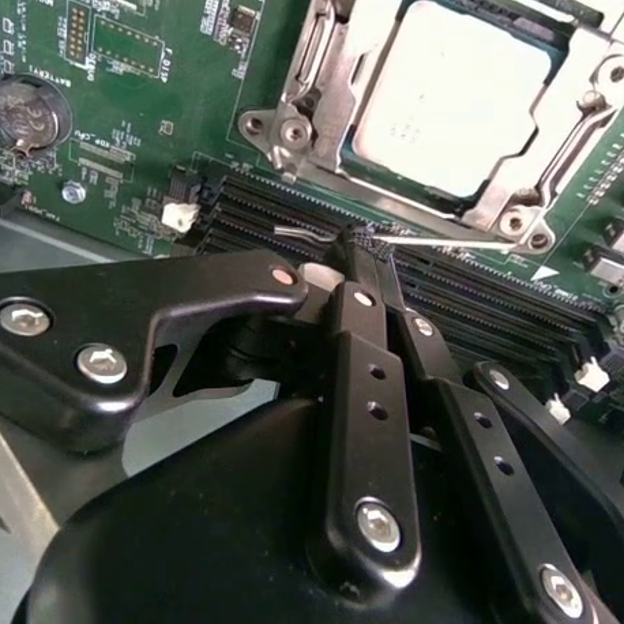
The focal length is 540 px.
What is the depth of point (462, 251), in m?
0.175
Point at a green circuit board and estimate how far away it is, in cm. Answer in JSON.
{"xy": [89, 93], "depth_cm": 16.2}
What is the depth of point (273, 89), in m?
0.153
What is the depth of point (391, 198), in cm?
16.4
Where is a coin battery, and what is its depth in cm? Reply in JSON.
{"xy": [29, 111], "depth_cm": 16.2}
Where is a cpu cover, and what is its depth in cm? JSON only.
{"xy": [324, 71], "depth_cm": 14.2}
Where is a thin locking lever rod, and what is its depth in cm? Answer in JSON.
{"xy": [442, 243], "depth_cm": 17.3}
